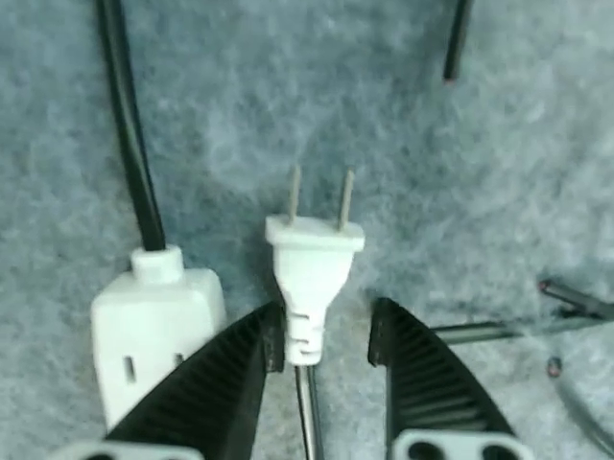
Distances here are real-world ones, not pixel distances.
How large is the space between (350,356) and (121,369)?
0.06m

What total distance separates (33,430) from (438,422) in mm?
118

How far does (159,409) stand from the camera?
0.08 meters

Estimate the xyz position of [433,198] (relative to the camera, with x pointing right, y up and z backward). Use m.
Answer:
(0.030, 0.008, -0.111)

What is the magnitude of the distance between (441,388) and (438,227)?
43 millimetres

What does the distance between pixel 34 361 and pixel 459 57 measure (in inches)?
5.29

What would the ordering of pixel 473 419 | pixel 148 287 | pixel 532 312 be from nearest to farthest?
pixel 473 419 < pixel 148 287 < pixel 532 312

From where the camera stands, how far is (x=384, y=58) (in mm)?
99

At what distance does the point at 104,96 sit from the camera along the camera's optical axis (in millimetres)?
98

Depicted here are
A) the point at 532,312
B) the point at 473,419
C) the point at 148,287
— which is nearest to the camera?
the point at 473,419

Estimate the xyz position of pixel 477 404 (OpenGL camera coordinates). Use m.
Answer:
(0.031, -0.034, -0.084)

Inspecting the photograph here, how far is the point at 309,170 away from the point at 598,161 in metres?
0.07

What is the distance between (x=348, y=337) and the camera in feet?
0.41

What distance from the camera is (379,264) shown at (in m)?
0.12

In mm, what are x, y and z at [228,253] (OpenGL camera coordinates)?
(-23, -6, -113)

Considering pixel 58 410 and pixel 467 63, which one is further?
pixel 58 410

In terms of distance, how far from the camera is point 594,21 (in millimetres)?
100

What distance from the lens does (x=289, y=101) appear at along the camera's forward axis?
101mm

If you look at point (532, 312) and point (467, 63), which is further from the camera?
point (532, 312)

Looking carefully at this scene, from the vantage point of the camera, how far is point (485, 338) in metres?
0.12

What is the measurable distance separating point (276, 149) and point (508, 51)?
59 mm

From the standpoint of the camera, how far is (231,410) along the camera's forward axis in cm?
8.6
